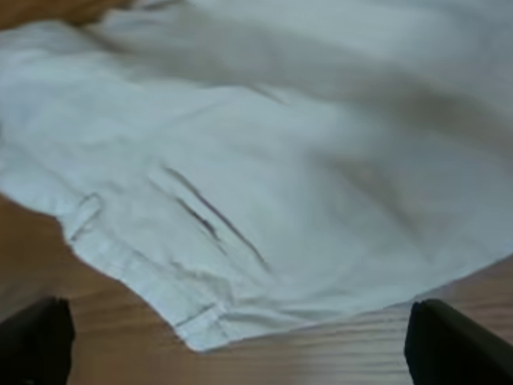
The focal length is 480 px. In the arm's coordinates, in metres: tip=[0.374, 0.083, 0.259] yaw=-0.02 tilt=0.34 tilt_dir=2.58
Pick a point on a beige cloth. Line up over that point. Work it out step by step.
Beige cloth: pixel (399, 70)
Spot straight below the gripper: (347, 109)
Gap right in the image ≈ 0.033 m
Gap up in the image ≈ 0.029 m
Image right, in the arm's axes = (cos(yaw), sin(yaw)) = (cos(-0.02), sin(-0.02)) = (1.000, -0.020)
Image up, in the arm's axes = (-sin(yaw), cos(yaw)) = (0.020, 1.000)
Move = gap right * image right + gap up * image up = 0.033 * (1.000, -0.020) + 0.029 * (0.020, 1.000) = (0.034, 0.028) m
Goal = tip + move = (0.374, 0.083) + (0.034, 0.028) = (0.408, 0.111) m
Distance to move = sqrt(0.034^2 + 0.028^2) = 0.044 m
Lined up before moving (within 0.02 m)? 0.044 >= 0.02, so no
